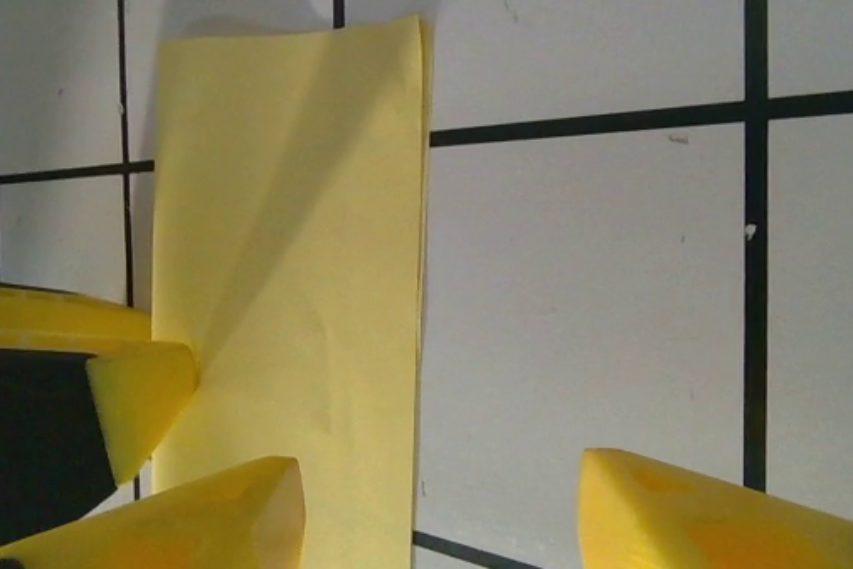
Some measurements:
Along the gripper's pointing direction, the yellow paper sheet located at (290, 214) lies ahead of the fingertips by 10.4 cm.
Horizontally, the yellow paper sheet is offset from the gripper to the left.
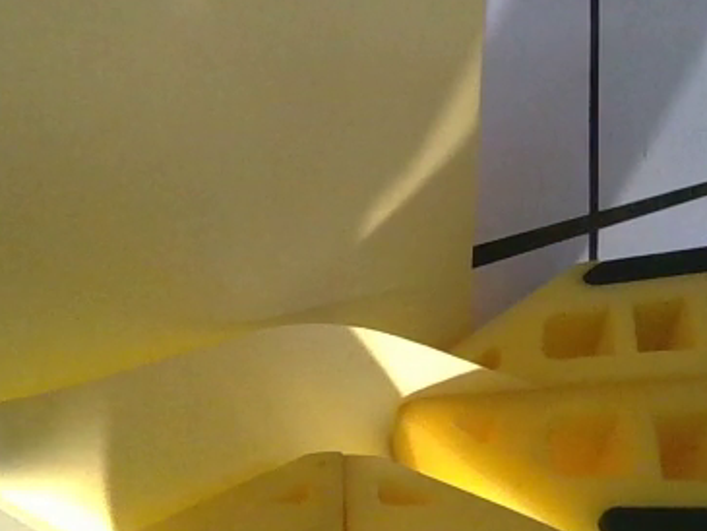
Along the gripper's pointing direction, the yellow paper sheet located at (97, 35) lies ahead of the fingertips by 1.5 cm.
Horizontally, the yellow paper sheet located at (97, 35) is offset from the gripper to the left.
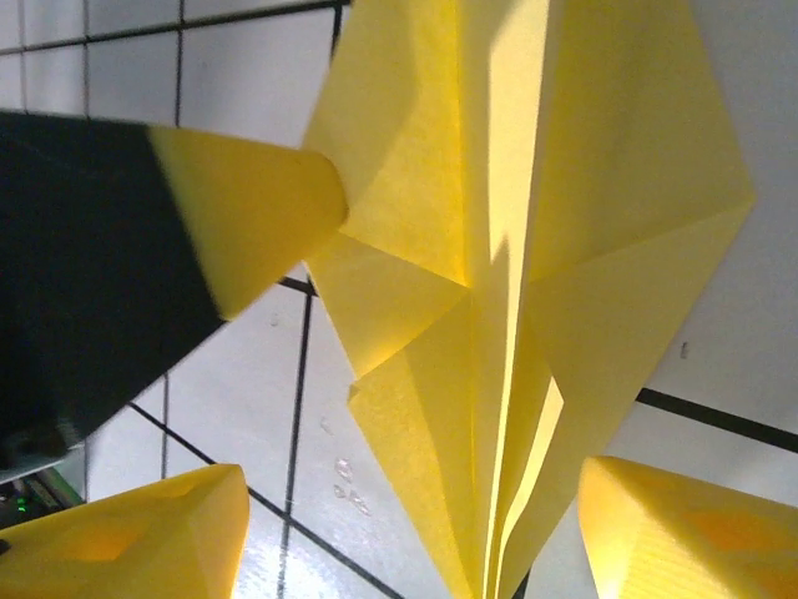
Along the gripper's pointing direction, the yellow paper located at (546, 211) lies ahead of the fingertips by 4.8 cm.
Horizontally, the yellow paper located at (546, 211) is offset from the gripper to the right.
